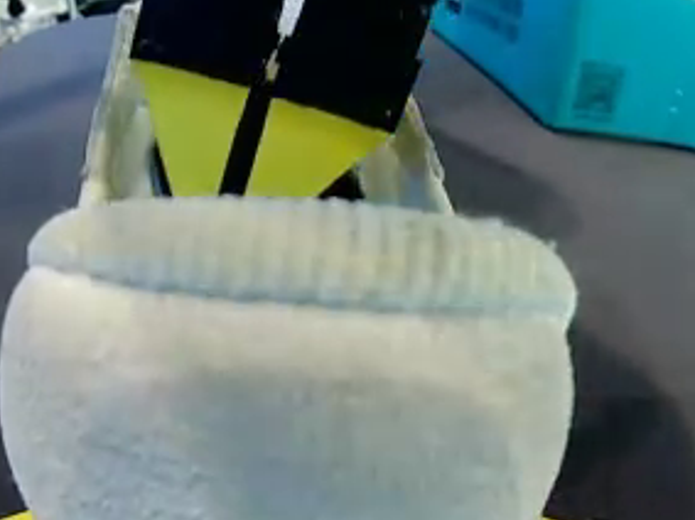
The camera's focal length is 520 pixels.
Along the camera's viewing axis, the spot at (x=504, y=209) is 10.8 inches out.
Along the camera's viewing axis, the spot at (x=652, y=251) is 10.1 inches out.
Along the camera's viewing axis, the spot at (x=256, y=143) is 3.3 inches out.
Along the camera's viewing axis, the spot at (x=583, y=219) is 10.8 inches out.
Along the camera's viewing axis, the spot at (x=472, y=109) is 15.7 inches out.
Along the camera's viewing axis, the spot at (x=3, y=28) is 113.7 inches out.
